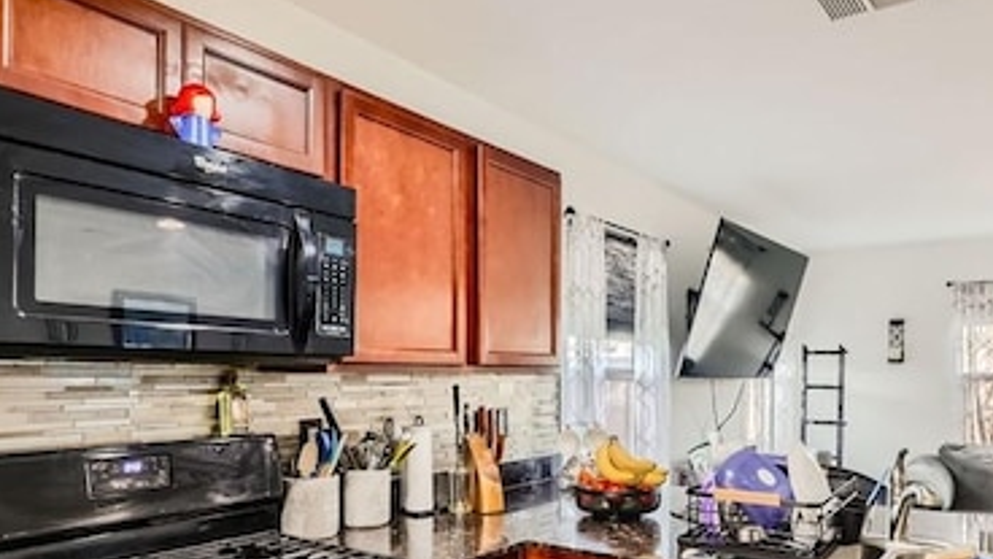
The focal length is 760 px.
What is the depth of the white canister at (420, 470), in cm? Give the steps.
Edges: (417, 425), (417, 516)
Actual span ≈ 27.4 cm
Span in the image = 516 - 425 = 91 px
Distance = focal length * actual span / span in the image = 760 * 27.4 / 91 = 228.8 cm
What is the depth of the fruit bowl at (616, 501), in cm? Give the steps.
Edges: (573, 497), (661, 501)
Actual span ≈ 27.4 cm
Span in the image = sqrt((661 - 573)^2 + (501 - 497)^2) = 88 px
Distance = focal length * actual span / span in the image = 760 * 27.4 / 88 = 236.6 cm
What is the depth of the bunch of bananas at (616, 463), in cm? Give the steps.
Edges: (575, 473), (668, 473)
Actual span ≈ 29.6 cm
Span in the image = 668 - 575 = 93 px
Distance = focal length * actual span / span in the image = 760 * 29.6 / 93 = 241.9 cm
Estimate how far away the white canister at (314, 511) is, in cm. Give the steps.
Edges: (310, 476), (310, 540)
Actual span ≈ 16.6 cm
Span in the image = 540 - 476 = 64 px
Distance = focal length * actual span / span in the image = 760 * 16.6 / 64 = 197.1 cm
